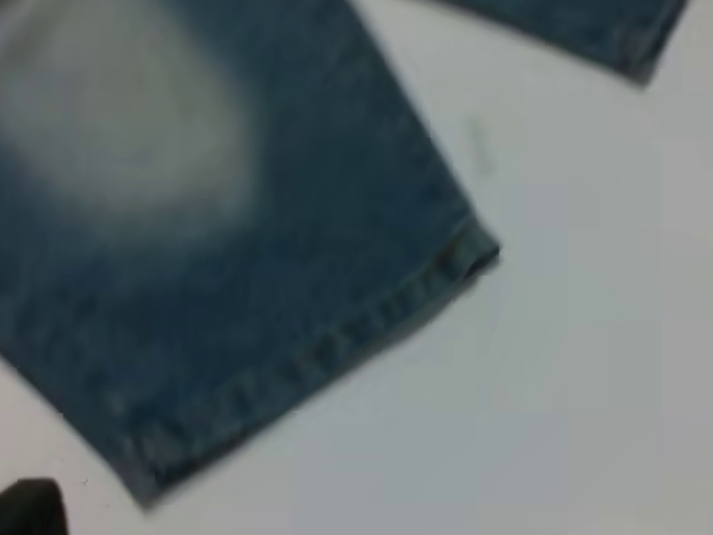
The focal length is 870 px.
Q1. Hey, which is nearer the camera, the spot at 487,102 or the spot at 168,344? Reply in plain English.
A1. Looking at the spot at 487,102 and the spot at 168,344, what sits nearer the lens is the spot at 168,344.

Q2. How far away from the viewer does the spot at 664,231 sit? Reply in plain English.
A2. In camera coordinates, the spot at 664,231 has a depth of 42 cm.

Q3. Between the spot at 487,102 and the spot at 511,286, what's the distance? Reply in plain English.
A3. From the spot at 487,102 to the spot at 511,286 it is 9 cm.

Q4. Estimate how far from the lens the spot at 253,138 is. Reply in plain English.
A4. The spot at 253,138 appears at a camera distance of 38 cm.

